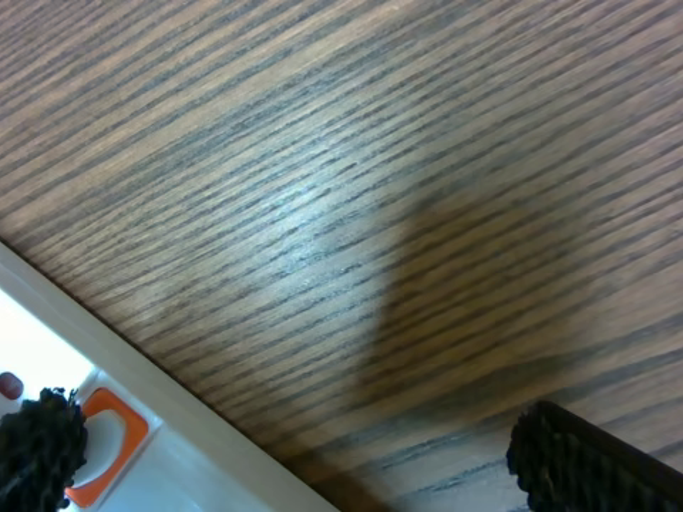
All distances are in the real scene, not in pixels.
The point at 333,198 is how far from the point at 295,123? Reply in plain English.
The 3D distance between the point at 295,123 and the point at 333,198 comes to 20 millimeters.
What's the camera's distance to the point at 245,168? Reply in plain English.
The camera is separated from the point at 245,168 by 110 millimeters.
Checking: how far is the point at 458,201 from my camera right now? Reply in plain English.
The point at 458,201 is at a depth of 106 millimeters.
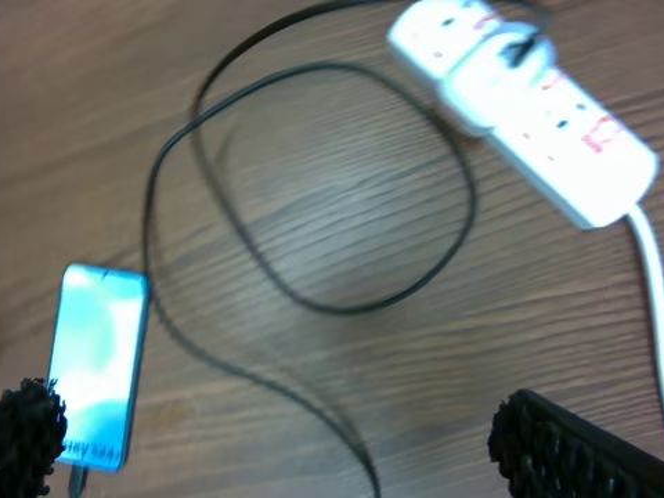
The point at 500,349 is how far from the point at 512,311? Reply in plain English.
The 3D distance between the point at 512,311 and the point at 500,349 comes to 29 millimeters.
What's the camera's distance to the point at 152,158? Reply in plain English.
The camera is separated from the point at 152,158 by 360 millimeters.
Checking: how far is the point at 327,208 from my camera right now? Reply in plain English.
The point at 327,208 is at a depth of 352 millimeters.
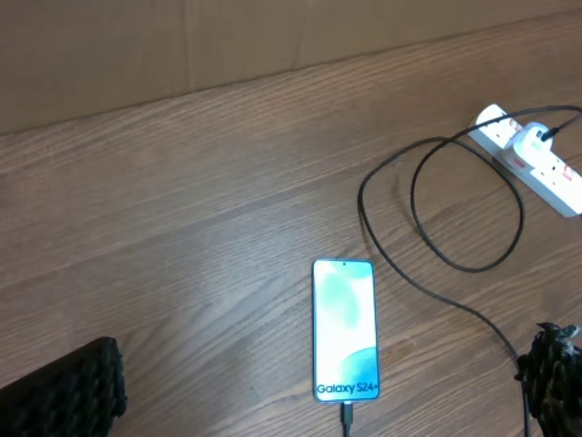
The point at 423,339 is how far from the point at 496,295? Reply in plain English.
The 3D distance between the point at 496,295 and the point at 423,339 comes to 126 millimeters.
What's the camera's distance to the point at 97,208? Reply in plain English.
The camera is separated from the point at 97,208 by 449 millimeters.
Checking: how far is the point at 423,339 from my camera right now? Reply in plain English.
The point at 423,339 is at a depth of 476 millimeters.
